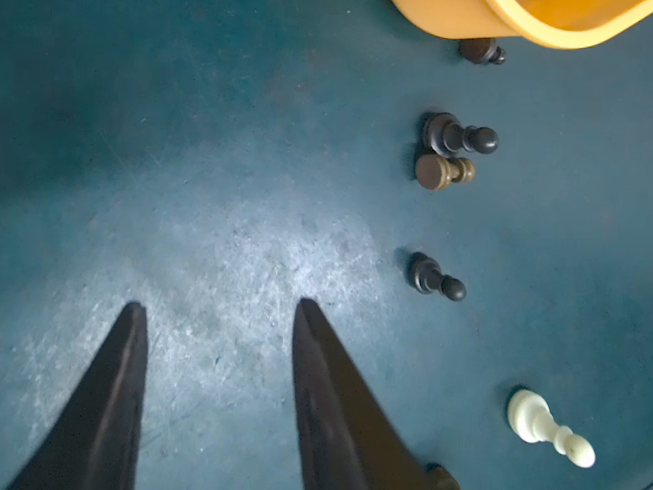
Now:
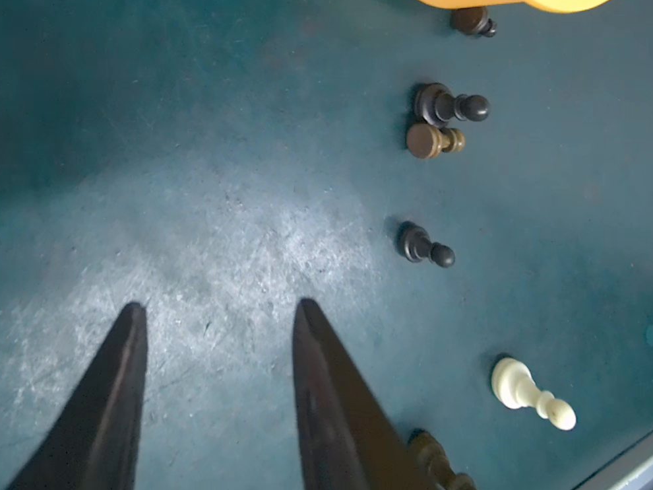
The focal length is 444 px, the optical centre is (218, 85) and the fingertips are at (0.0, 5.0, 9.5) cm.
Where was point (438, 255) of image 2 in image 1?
[448, 289]
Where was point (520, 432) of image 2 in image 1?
[538, 467]
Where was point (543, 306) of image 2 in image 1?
[560, 335]
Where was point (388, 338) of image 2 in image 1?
[399, 370]
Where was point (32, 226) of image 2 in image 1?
[44, 264]
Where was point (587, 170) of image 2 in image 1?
[603, 197]
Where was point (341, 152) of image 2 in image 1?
[349, 184]
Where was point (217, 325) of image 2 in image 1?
[227, 360]
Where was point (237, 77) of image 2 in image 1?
[243, 113]
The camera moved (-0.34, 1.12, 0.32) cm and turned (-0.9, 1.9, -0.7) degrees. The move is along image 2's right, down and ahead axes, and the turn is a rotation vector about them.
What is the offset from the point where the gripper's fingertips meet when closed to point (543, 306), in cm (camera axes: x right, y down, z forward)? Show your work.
Same point in image 1: (560, 335)
Lens distortion: small
Corrected for the turn = (560, 335) rotated by (0.9, -1.9, 0.7) degrees = (531, 324)
Parallax in y = 324 − 306 = 18 px
Pixels from centre = 324 − 85 = 239 px
Depth = (focal length × move down − pixels from centre × move ahead) / parallax = (444 × 1.12 − 239 × 0.32) / 18 = (497.28 − 76.48) / 18 = 420.8 / 18 = 23.4 cm
Right of the camera ≈ 17.2 cm
Down from the camera ≈ 10.9 cm
Offset = (right, down, depth) − fingertips = (17.2, 10.9, 23.4) − (0.0, 5.0, 9.5) = (17.2, 5.9, 13.9) cm
Would closing now pinch that exact spot? no
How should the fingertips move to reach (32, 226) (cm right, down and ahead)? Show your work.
Same point in image 1: (44, 264)
Lens distortion: small, but non-square pixels can throw off triangulation
Depth ≈ 16.0 cm
Right of the camera ≈ -6.7 cm
Down from the camera ≈ 4.8 cm
Offset = (right, down, depth) − fingertips = (-6.7, 4.8, 16.0) − (0.0, 5.0, 9.5) = (-6.7, -0.2, 6.5) cm
Would closing now pinch that exact spot? no
